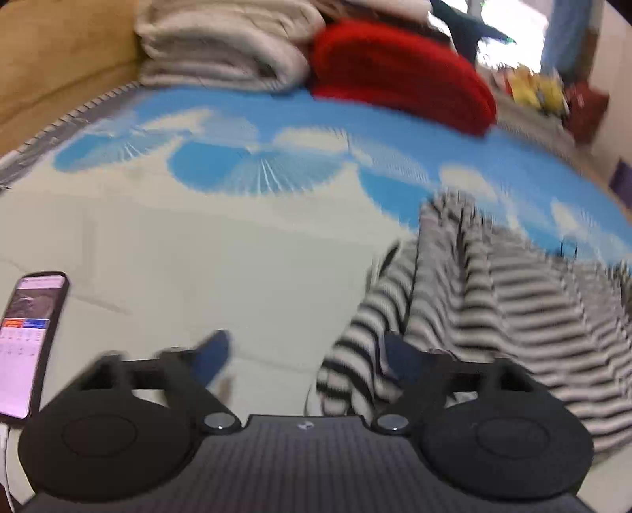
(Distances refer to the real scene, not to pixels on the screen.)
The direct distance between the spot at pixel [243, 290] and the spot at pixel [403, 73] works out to 28.7 inches.
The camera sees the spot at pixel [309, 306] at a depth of 9.6 inches.
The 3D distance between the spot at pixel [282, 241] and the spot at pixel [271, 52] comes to 24.3 inches.
